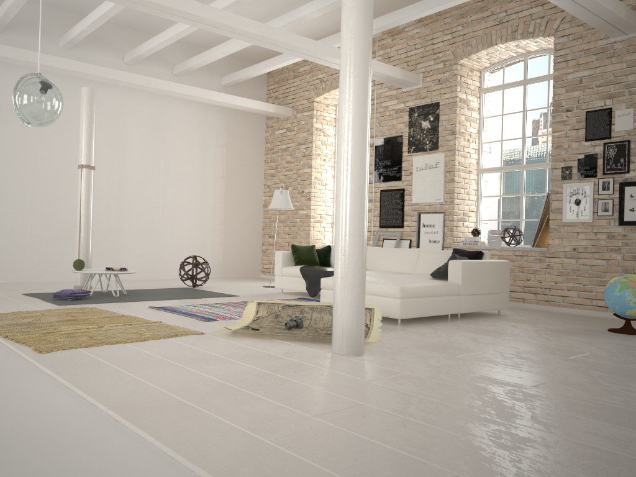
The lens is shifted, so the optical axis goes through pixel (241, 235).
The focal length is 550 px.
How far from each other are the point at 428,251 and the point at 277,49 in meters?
3.47

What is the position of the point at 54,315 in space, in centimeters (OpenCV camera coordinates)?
(-191, 82, 564)

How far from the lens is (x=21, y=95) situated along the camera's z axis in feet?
17.7

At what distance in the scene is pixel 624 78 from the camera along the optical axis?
6846mm

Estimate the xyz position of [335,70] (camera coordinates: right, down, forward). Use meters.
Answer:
(1.82, -3.22, 10.81)

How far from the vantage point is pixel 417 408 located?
2.82 metres

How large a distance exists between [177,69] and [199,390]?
8.96 metres

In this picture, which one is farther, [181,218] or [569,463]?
[181,218]

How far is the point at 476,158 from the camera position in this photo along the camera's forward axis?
902cm

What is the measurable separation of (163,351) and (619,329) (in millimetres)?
4724

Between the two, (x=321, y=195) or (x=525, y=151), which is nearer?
(x=525, y=151)

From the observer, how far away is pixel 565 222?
24.1 ft

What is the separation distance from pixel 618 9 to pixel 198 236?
7.78 m

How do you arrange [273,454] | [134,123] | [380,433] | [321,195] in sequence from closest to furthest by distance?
1. [273,454]
2. [380,433]
3. [134,123]
4. [321,195]

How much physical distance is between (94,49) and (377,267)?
639 centimetres

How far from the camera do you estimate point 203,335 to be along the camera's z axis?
477 centimetres

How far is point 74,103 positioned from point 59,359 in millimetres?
7179

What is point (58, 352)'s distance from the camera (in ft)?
12.9

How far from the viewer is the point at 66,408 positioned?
274cm

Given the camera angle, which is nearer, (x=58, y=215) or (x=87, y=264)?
(x=87, y=264)

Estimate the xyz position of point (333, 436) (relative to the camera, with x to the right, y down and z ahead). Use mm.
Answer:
(397, 866, 2383)

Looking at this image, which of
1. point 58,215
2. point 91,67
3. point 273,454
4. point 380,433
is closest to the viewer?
point 273,454

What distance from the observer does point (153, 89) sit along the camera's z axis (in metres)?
9.95
